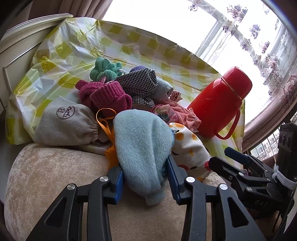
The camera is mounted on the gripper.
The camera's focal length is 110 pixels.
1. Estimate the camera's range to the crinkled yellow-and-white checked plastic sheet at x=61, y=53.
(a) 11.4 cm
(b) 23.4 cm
b
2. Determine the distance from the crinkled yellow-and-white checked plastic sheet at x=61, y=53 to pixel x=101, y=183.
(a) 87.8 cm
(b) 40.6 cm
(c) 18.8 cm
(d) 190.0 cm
b
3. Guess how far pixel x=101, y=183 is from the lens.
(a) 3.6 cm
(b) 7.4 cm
b
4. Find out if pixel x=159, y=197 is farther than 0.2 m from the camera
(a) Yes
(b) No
b
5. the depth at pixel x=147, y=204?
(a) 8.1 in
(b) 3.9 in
b
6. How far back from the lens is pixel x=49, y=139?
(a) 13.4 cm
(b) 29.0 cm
a
